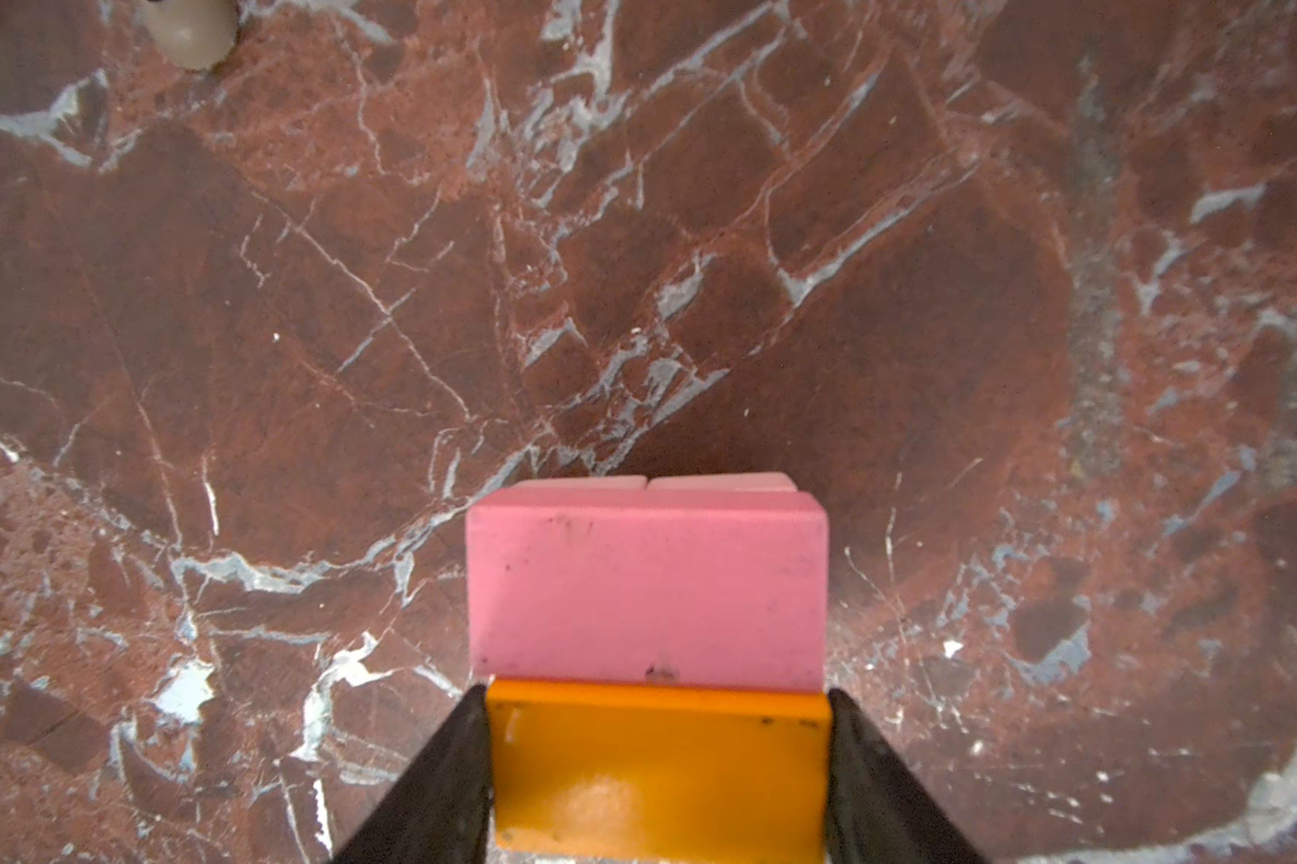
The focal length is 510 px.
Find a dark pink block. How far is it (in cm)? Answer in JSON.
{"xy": [620, 586], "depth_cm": 8.5}
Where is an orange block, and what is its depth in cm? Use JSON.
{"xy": [631, 772], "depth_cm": 8.3}
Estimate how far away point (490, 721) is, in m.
0.084
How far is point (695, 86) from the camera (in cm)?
12.0
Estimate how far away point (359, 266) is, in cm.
13.1
